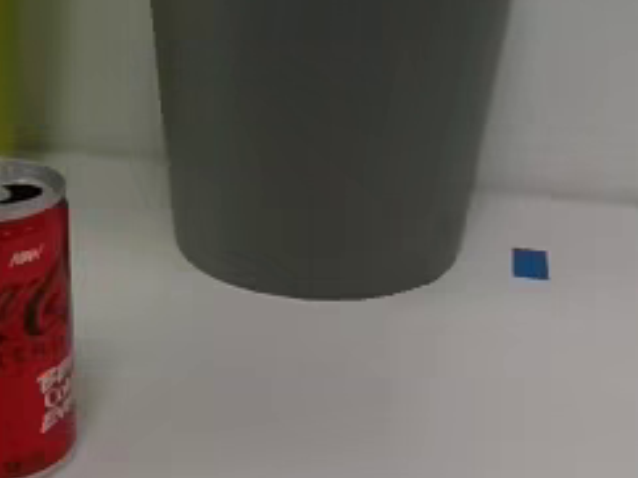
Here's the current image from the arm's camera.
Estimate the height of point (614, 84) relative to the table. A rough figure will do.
0.08m
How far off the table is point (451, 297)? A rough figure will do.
0.00m
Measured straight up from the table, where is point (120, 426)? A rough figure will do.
0.00m
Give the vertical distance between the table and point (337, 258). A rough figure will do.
0.02m
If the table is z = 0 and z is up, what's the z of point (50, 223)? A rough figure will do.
0.10m
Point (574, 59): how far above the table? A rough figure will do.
0.09m
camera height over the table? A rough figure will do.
0.23m
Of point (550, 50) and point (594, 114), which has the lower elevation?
Point (594, 114)
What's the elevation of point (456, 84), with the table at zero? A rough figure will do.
0.11m
